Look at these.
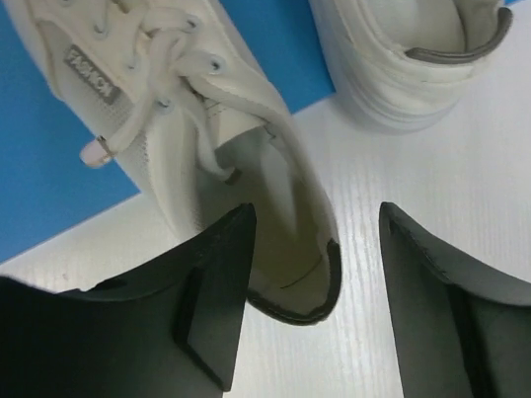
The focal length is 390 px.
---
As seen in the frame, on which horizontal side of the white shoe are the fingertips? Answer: Left
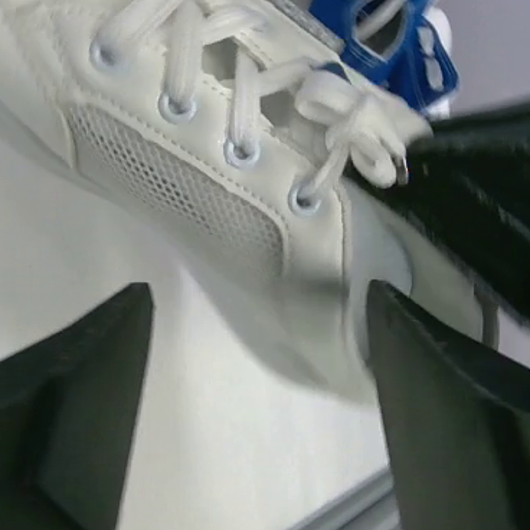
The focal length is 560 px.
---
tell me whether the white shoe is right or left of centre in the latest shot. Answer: Left
